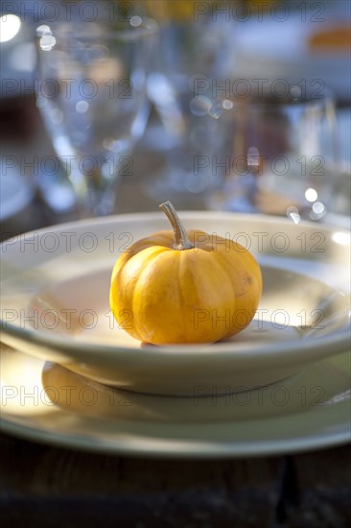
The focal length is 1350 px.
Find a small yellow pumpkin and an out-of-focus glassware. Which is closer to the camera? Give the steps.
Small yellow pumpkin: pixel (185, 286), depth ~ 69.6 cm
Out-of-focus glassware: pixel (95, 102), depth ~ 100.9 cm
Depths: 69.6 < 100.9
Closer to the camera: small yellow pumpkin
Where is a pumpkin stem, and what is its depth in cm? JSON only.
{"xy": [176, 228], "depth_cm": 72.9}
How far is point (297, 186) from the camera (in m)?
1.044
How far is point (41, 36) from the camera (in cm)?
97.9
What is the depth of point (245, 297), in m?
0.710
